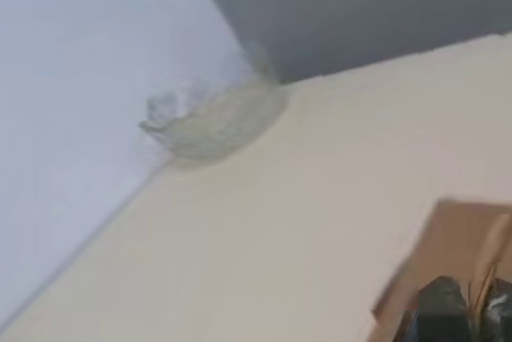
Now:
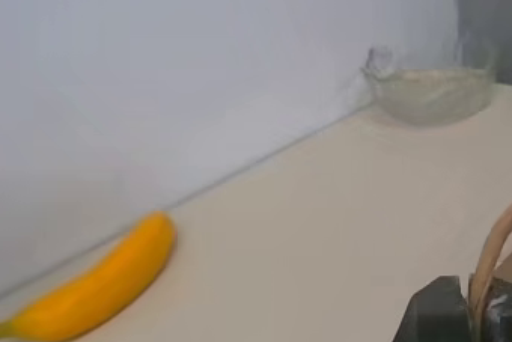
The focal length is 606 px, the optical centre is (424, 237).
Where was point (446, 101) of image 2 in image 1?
[238, 122]
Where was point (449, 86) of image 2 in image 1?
[234, 107]
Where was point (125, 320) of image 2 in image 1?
out of view
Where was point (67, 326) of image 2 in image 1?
out of view
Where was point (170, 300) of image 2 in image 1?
out of view
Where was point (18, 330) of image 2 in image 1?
out of view
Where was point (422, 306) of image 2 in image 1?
on the gripper
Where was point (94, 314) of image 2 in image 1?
out of view
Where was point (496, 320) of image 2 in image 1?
on the gripper
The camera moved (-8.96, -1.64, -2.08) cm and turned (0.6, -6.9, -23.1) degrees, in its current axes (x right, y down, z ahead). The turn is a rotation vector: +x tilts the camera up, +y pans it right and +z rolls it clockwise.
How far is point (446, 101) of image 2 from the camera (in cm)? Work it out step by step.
In image 1: (238, 122)
Lens distortion: small
Corrected for the turn = (238, 122) rotated by (-0.6, 6.9, 23.1) degrees = (370, 83)
Disparity in x = 370 − 446 = -76 px
Pixels from centre = 370 − 424 = -54 px
Depth = (focal length × move right − pixels from centre × move ahead) ÷ disparity = (606 × (-8.96) − (-54) × (-2.08)) ÷ (-76) = (-5429.76 − 112.32) ÷ (-76) = -5542.08 ÷ (-76) = 72.9 cm
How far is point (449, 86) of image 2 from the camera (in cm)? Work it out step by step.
In image 1: (234, 107)
Lens distortion: small
Corrected for the turn = (234, 107) rotated by (-0.6, 6.9, 23.1) degrees = (373, 68)
Disparity in x = 373 − 449 = -76 px
Pixels from centre = 373 − 424 = -51 px
Depth = (focal length × move right − pixels from centre × move ahead) ÷ disparity = (606 × (-8.96) − (-51) × (-2.08)) ÷ (-76) = (-5429.76 − 106.08) ÷ (-76) = -5535.84 ÷ (-76) = 72.8 cm
